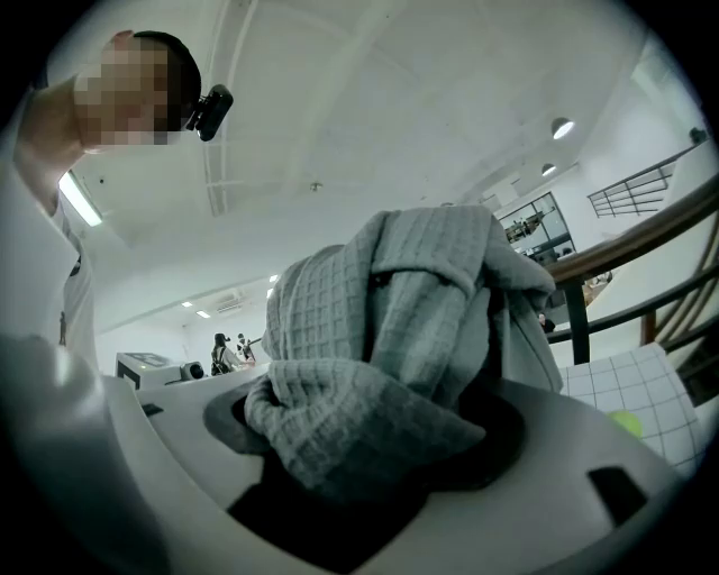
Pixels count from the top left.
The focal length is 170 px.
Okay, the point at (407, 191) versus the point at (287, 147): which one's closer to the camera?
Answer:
The point at (287, 147).
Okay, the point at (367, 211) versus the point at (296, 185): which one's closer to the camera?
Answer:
The point at (296, 185).
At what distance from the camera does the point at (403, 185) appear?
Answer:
3.83 m.
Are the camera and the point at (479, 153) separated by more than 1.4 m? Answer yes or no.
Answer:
Yes.
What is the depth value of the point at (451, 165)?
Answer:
3.39 m.
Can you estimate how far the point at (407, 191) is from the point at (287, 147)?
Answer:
3.20 m.
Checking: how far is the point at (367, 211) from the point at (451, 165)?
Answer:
2.43 m.
